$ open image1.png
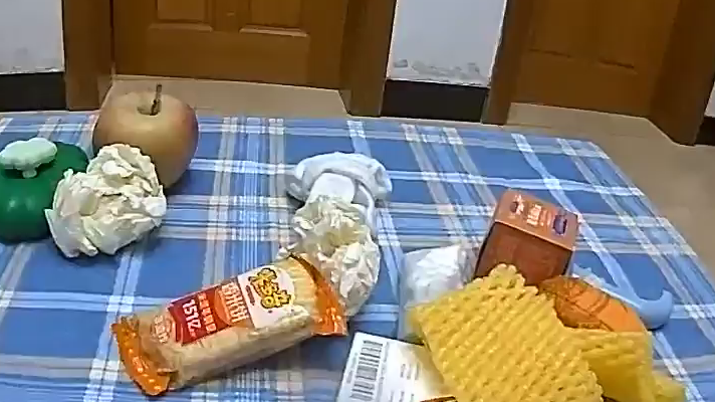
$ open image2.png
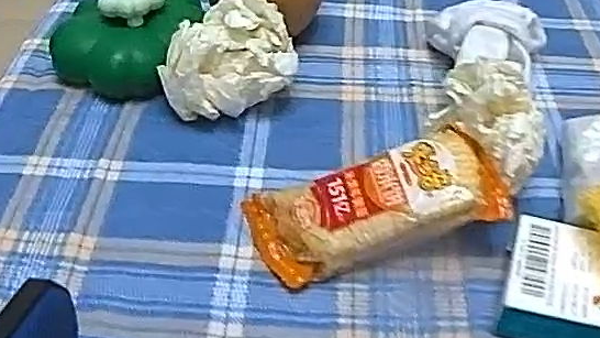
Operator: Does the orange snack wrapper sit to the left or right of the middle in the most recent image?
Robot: Right
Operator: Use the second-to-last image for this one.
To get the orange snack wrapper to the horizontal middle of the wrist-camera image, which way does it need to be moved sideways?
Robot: Right
